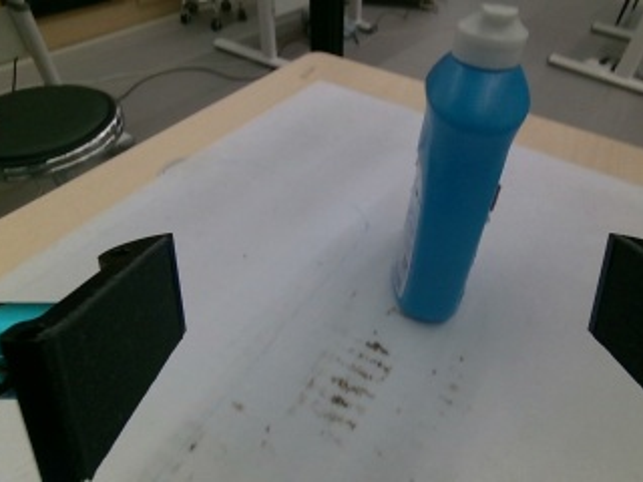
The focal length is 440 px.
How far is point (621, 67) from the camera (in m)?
2.110
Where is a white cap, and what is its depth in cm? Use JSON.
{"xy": [491, 37], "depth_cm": 19.2}
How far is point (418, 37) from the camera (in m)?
2.404
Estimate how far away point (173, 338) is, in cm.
8.9
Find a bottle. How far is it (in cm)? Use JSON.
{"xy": [477, 85], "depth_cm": 20.0}
